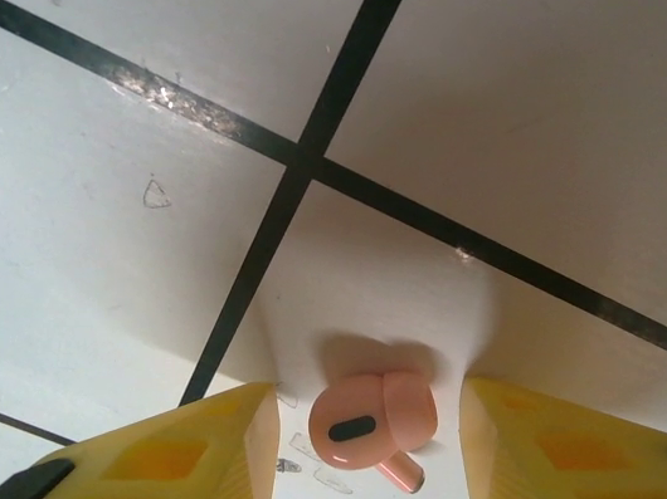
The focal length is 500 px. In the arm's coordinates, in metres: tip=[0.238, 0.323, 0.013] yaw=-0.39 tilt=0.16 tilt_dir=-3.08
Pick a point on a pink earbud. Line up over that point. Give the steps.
Pink earbud: at (369, 419)
Where the gripper would land: (366, 405)
Offset right in the image ≈ 0.002 m
Offset up in the image ≈ 0.006 m, after correcting for the viewing angle (in raw pixels, the point is below the landing spot)
Image right, in the arm's axes = (cos(yaw), sin(yaw)) = (cos(-0.39), sin(-0.39)) = (0.925, -0.380)
Image up, in the arm's axes = (-sin(yaw), cos(yaw)) = (0.380, 0.925)
Move = offset right * image right + offset up * image up = 0.002 * (0.925, -0.380) + 0.006 * (0.380, 0.925) = (0.004, 0.005) m
Goal = tip + move = (0.238, 0.323) + (0.004, 0.005) = (0.242, 0.328) m
Distance to move = sqrt(0.004^2 + 0.005^2) = 0.006 m
Already lined up (within 0.02 m)? 0.006 < 0.02, so yes
